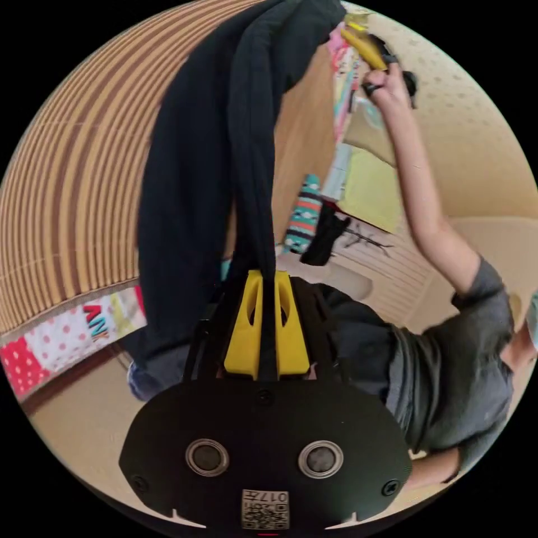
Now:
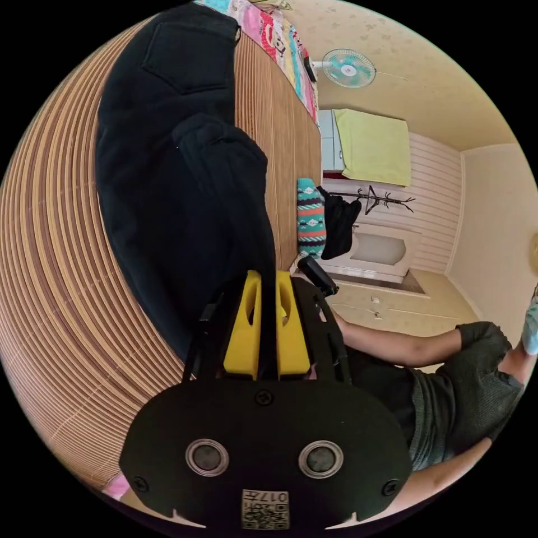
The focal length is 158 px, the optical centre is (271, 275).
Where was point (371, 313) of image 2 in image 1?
hidden
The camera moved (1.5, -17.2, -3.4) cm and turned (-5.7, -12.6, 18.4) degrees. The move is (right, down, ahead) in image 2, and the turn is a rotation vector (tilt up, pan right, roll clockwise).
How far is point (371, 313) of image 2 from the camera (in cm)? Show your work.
Match in image 1: hidden, so can't triangulate
Estimated depth: about 138.3 cm
